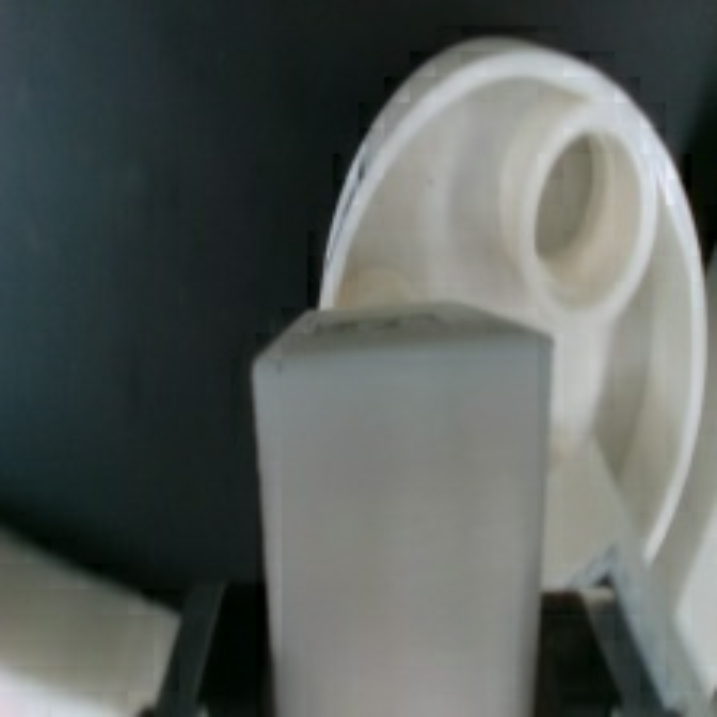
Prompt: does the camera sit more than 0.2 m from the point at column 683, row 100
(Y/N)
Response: N

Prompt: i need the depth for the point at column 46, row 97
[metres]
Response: Looks like 0.145 m.

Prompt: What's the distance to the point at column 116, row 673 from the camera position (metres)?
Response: It's 0.165 m away.

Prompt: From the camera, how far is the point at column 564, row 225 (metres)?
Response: The point at column 564, row 225 sits about 0.155 m away.

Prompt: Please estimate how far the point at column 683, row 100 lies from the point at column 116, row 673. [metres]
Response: About 0.202 m apart.

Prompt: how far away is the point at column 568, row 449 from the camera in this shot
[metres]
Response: Its depth is about 0.164 m.

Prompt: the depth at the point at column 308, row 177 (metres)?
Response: It's 0.151 m away.

